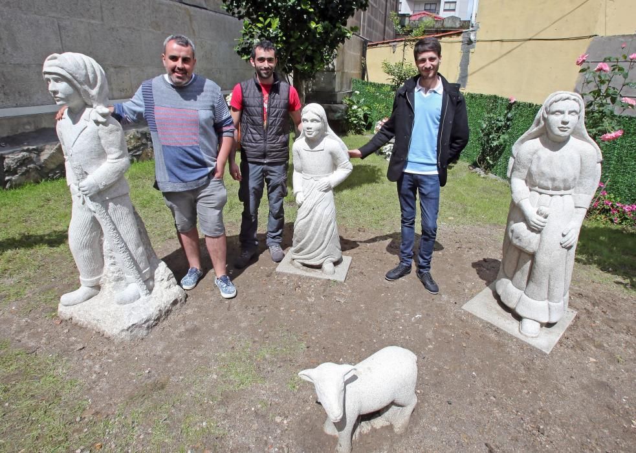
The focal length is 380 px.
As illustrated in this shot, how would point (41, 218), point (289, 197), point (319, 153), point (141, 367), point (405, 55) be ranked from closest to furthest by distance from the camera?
1. point (141, 367)
2. point (319, 153)
3. point (41, 218)
4. point (289, 197)
5. point (405, 55)

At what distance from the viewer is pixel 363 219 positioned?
551 centimetres

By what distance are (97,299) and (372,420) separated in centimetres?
240

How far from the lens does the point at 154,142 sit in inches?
121

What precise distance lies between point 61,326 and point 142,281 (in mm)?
736

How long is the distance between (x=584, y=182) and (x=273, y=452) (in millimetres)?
2849

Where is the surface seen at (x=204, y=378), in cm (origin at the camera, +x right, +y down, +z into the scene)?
(-81, 108, 268)

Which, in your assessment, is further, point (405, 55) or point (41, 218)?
point (405, 55)

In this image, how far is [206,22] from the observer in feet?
27.1

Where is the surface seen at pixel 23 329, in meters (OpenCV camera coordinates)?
(-2.39, 0.83, 3.08)

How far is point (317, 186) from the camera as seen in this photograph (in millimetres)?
3707

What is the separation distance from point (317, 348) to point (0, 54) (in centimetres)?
588

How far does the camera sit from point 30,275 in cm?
377

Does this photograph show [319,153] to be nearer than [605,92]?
Yes

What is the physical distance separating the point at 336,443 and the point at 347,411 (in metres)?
0.34

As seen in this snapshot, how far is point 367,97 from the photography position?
457 inches

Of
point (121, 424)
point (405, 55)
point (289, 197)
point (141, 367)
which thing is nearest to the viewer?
point (121, 424)

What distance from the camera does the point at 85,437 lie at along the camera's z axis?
2273 millimetres

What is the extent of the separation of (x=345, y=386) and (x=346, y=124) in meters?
10.1

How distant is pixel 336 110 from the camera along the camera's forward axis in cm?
1110

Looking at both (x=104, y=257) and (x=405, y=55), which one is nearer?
(x=104, y=257)

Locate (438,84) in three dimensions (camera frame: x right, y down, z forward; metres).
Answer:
(1.08, -1.26, 3.37)

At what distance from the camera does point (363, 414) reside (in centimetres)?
223
